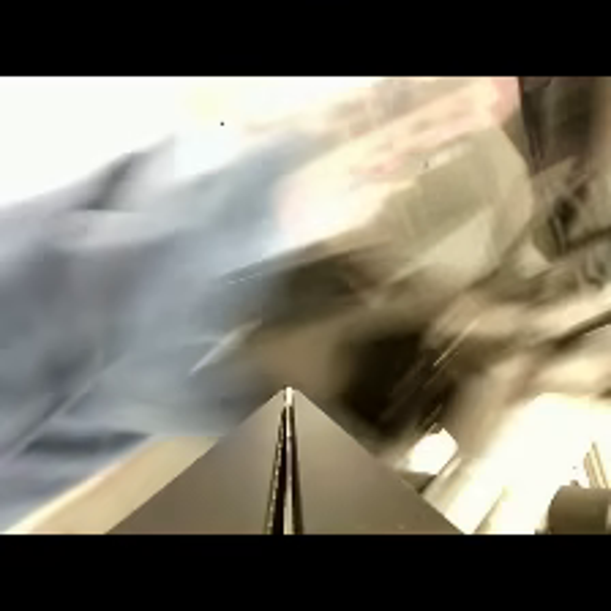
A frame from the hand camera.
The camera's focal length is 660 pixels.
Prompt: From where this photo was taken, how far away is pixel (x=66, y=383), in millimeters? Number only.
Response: 392

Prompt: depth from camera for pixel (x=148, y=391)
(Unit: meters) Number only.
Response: 0.43

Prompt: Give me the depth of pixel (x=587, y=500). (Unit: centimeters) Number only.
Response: 76

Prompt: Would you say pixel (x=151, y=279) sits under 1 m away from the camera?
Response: yes

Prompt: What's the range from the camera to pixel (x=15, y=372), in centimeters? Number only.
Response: 37

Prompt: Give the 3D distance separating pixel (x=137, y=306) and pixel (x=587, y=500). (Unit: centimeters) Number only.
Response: 60

